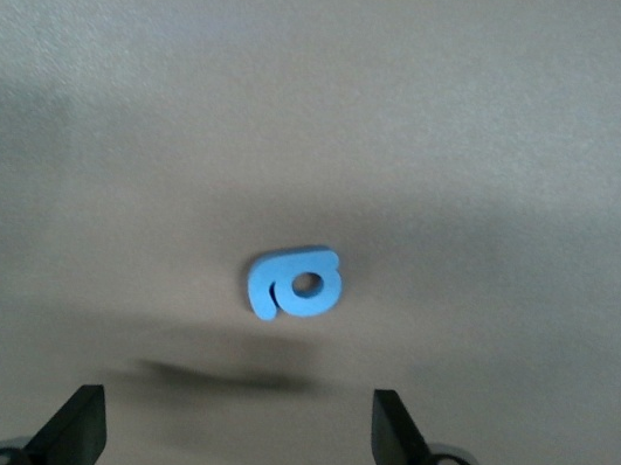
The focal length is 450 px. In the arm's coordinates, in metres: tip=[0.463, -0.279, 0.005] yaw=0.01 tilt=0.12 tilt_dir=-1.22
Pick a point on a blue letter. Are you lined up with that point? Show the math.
Blue letter: at (273, 275)
Going straight down, the gripper lands at: (240, 391)
Offset right in the image ≈ 0.013 m
Offset up in the image ≈ 0.049 m
Image right, in the arm's axes = (cos(yaw), sin(yaw)) = (cos(0.01), sin(0.01)) = (1.000, 0.010)
Image up, in the arm's axes = (-sin(yaw), cos(yaw)) = (-0.010, 1.000)
Move = offset right × image right + offset up × image up = 0.013 × (1.000, 0.010) + 0.049 × (-0.010, 1.000) = (0.013, 0.049) m
Target = tip + move = (0.463, -0.279) + (0.013, 0.049) = (0.476, -0.230) m
Length of the move = √(0.013² + 0.049²) = 0.051 m
Lined up (within 0.02 m)? 0.051 ≥ 0.02, so no
